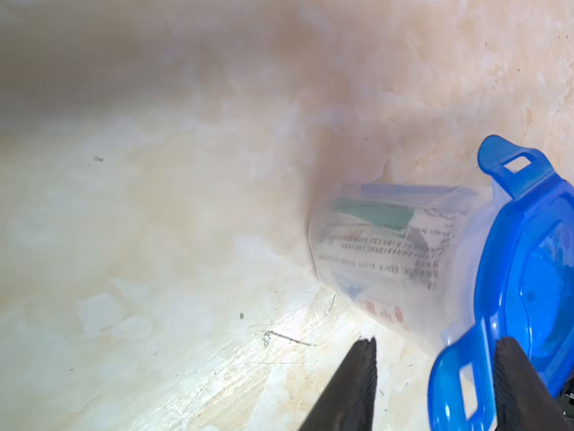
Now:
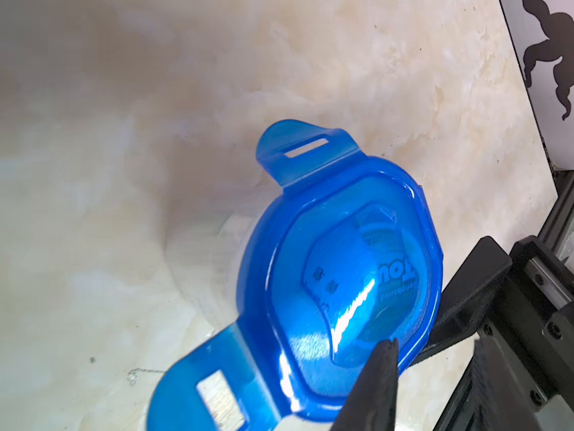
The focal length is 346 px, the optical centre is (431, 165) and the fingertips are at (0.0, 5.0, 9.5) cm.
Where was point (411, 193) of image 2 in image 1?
out of view
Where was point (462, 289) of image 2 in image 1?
out of view
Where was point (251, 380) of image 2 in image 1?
[486, 373]
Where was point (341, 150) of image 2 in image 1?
[543, 170]
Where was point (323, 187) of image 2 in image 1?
[538, 202]
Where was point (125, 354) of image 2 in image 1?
[265, 316]
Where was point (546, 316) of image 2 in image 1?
out of view
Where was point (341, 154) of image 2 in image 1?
[544, 174]
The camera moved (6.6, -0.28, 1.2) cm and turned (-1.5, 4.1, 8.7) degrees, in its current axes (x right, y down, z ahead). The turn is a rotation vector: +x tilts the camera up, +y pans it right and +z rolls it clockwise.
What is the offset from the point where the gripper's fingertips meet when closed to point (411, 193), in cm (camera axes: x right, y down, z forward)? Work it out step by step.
Match in image 1: out of view, so can't triangulate
Estimated depth ≈ 14.9 cm
Right of the camera = (x − centre x) × depth / focal length = (411 − 431) × 14.9 / 346 = -0.9 cm
Down from the camera = (y − centre y) × depth / focal length = (193 − 165) × 14.9 / 346 = 1.2 cm
Offset = (right, down, depth) − fingertips = (-0.9, 1.2, 14.9) − (0.0, 5.0, 9.5) = (-0.9, -3.8, 5.4) cm
Would the fingertips close on that exact spot? no
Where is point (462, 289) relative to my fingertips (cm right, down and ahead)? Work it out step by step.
Match in image 1: out of view, so can't triangulate
Estimated depth ≈ 17.5 cm
Right of the camera ≈ 1.6 cm
Down from the camera ≈ 5.9 cm
Offset = (right, down, depth) − fingertips = (1.6, 5.9, 17.5) − (0.0, 5.0, 9.5) = (1.6, 0.9, 8.0) cm
Would the fingertips close on that exact spot? no
